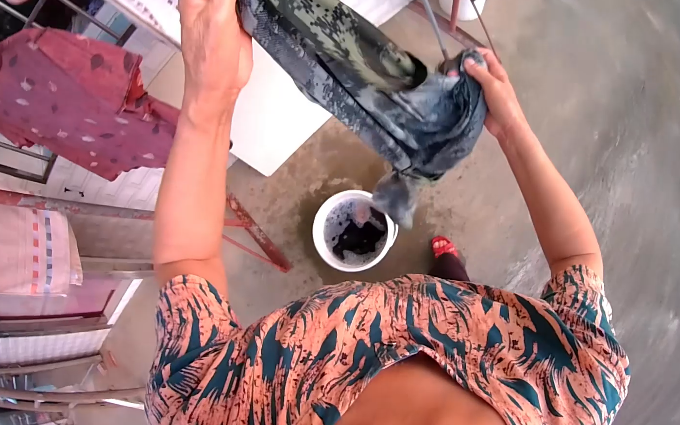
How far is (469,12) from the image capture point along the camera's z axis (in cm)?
113.0

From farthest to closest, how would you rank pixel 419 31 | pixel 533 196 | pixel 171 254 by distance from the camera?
pixel 419 31 > pixel 533 196 > pixel 171 254

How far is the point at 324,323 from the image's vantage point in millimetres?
278

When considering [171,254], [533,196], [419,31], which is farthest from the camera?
[419,31]

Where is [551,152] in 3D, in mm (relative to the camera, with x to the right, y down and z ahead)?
(1024, -282, 1172)

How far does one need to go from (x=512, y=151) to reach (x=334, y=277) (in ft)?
3.76

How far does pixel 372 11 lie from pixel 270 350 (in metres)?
1.57

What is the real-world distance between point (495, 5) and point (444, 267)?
5.197 ft

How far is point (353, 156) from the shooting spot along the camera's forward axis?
55.75 inches

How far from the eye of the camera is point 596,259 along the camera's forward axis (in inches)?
11.57

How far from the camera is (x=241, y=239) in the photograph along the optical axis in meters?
1.41

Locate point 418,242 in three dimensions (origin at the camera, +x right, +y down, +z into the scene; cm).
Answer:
(35.3, 13.8, 131.4)

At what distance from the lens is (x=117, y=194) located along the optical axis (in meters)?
1.09

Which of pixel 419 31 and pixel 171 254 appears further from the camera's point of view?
pixel 419 31

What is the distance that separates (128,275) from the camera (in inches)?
58.07

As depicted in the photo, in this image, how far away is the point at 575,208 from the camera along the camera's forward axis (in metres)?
0.30

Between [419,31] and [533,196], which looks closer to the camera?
[533,196]

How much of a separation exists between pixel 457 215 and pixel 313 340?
1.16 m

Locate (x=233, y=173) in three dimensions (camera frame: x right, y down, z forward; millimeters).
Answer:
(-600, -213, 1607)

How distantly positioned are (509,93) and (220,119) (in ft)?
1.15

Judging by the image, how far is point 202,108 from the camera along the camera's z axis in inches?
8.27

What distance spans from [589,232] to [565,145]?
4.014 ft
